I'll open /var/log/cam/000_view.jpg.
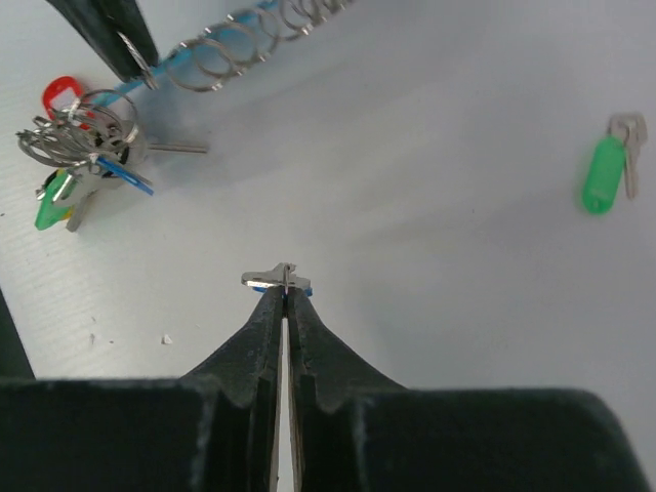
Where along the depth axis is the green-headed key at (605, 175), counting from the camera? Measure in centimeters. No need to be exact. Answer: 28
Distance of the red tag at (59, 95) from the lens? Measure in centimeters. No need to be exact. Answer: 23
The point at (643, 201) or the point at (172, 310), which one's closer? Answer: point at (172, 310)
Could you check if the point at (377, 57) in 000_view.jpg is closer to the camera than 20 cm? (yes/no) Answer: no
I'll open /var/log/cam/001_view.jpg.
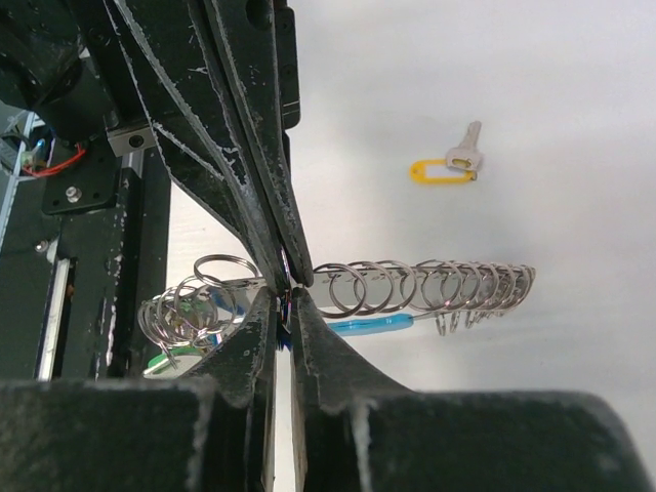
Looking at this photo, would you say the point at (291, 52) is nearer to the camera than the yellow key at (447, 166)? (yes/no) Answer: yes
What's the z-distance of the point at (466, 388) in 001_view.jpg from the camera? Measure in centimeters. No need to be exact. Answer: 29
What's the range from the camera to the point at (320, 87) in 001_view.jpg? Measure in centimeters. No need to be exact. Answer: 41
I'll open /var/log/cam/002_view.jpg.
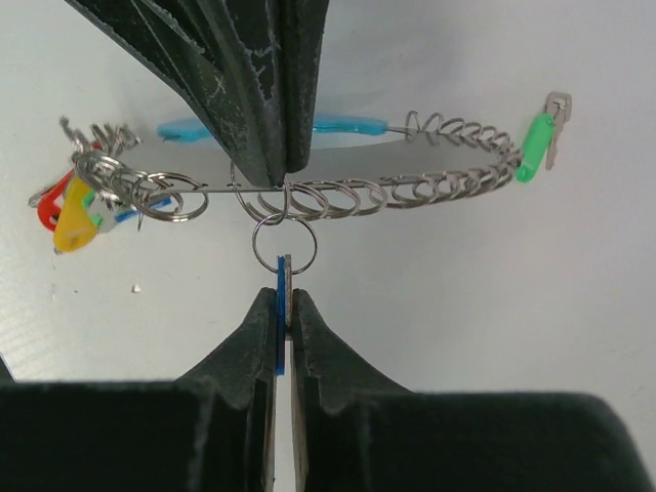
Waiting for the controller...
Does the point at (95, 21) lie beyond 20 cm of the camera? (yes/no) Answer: no
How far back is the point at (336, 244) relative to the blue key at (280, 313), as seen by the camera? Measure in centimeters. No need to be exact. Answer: 15
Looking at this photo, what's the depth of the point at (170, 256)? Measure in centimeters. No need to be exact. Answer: 23
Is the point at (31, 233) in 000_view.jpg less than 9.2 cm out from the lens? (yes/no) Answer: no
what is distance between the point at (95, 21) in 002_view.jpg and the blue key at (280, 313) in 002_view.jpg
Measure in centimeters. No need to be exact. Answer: 8
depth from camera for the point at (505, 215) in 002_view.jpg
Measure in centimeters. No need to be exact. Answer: 32
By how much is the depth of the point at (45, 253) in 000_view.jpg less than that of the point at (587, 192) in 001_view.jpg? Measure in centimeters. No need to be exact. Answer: 11
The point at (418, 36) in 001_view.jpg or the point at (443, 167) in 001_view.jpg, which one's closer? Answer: point at (443, 167) in 001_view.jpg
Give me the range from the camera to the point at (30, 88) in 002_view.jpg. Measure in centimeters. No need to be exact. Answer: 19
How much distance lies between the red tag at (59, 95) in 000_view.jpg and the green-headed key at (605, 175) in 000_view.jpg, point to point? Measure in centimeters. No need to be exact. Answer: 32
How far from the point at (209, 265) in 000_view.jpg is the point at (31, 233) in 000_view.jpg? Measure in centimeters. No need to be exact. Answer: 10
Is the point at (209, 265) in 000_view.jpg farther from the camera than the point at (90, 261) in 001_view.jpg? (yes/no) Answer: no
